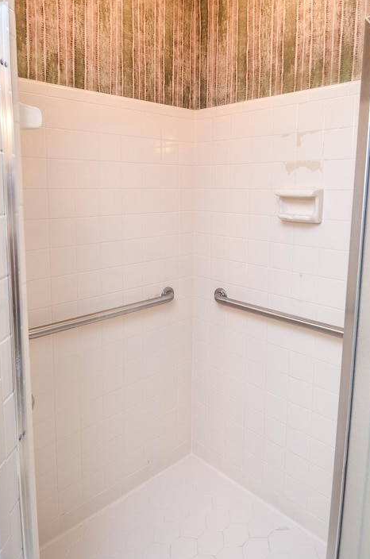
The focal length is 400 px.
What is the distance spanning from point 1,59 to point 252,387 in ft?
5.29

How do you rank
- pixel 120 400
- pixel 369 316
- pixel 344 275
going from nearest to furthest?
pixel 369 316, pixel 344 275, pixel 120 400

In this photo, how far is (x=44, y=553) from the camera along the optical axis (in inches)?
64.0

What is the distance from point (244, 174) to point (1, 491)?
140cm

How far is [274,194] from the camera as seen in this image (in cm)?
162

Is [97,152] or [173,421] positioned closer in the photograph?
[97,152]

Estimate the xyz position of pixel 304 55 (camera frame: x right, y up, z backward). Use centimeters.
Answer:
(46, 85, -144)

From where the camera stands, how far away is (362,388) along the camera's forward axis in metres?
0.82

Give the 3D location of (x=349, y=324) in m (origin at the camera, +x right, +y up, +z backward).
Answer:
(0.34, -0.09, -0.83)

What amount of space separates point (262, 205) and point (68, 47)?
975 mm

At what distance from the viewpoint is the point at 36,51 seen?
1.31m

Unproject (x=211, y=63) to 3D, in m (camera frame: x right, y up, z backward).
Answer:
(0.12, 1.01, -1.77)

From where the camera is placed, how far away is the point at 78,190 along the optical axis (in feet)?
4.88

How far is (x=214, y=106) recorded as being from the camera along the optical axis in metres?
1.78

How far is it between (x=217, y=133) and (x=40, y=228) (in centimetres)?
91

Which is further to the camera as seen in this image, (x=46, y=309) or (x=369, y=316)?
(x=46, y=309)

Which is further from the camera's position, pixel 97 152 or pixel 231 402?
pixel 231 402

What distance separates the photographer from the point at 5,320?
29.1 inches

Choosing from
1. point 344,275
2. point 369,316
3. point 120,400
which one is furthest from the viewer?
point 120,400

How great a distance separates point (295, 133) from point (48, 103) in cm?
93

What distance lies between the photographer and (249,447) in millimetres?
1921

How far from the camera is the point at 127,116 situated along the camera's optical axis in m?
1.59

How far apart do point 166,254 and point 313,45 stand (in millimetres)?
1052
